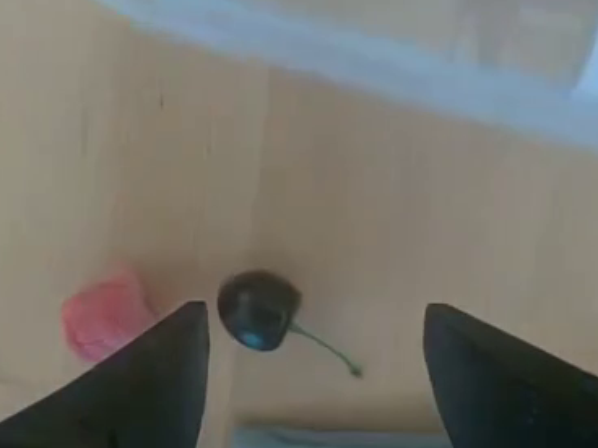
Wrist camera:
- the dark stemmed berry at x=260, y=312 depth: 15.5 centimetres
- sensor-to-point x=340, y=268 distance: 16.8 centimetres
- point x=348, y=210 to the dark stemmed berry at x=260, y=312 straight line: 4.2 centimetres
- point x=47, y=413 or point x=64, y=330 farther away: point x=64, y=330
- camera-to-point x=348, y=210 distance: 16.7 centimetres
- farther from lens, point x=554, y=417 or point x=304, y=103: point x=304, y=103
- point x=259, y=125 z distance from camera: 16.4 centimetres
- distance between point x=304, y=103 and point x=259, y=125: 1.5 centimetres
